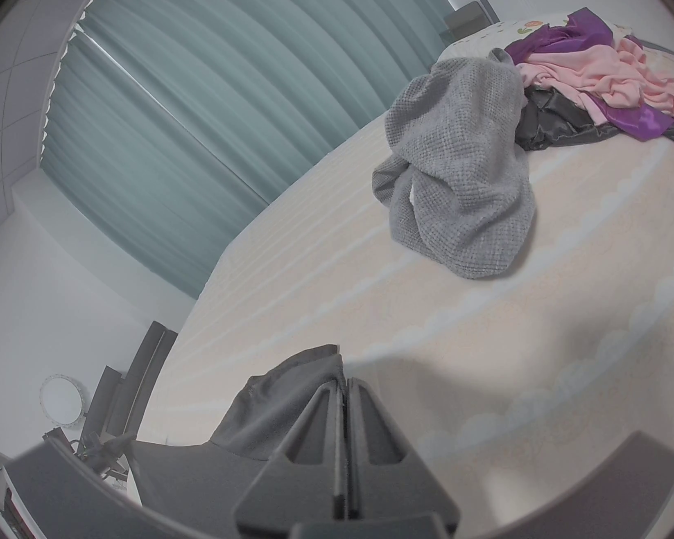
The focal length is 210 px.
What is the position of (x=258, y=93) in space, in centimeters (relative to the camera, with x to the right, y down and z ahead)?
(-46.9, -105.6, 100.7)

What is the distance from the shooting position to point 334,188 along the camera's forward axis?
506 mm

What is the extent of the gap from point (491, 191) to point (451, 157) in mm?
36

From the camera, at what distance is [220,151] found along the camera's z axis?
1238 mm

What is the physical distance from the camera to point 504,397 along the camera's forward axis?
8.6cm

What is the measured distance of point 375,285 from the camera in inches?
8.22

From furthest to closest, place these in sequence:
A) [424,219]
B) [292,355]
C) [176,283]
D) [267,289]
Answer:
1. [176,283]
2. [267,289]
3. [292,355]
4. [424,219]

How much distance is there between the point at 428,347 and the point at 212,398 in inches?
14.09

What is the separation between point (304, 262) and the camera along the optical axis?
1.171ft

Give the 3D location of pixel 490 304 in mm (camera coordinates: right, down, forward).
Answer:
(104, 23, 122)

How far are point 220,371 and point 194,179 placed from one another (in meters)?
1.62

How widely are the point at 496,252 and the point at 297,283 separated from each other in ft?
0.88

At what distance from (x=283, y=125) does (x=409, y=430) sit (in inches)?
58.38

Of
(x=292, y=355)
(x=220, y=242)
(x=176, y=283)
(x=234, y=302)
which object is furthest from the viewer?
(x=176, y=283)

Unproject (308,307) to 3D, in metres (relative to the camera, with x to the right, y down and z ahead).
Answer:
(-0.035, 0.048, 0.264)

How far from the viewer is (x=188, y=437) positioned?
0.27 m

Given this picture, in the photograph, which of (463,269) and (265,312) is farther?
(265,312)

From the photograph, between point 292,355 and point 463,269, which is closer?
point 463,269

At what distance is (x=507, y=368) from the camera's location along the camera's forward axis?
0.09 metres

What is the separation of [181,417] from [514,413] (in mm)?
562

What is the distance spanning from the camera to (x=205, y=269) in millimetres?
2002

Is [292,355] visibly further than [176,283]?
No

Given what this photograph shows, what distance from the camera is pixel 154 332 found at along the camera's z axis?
165.6 cm
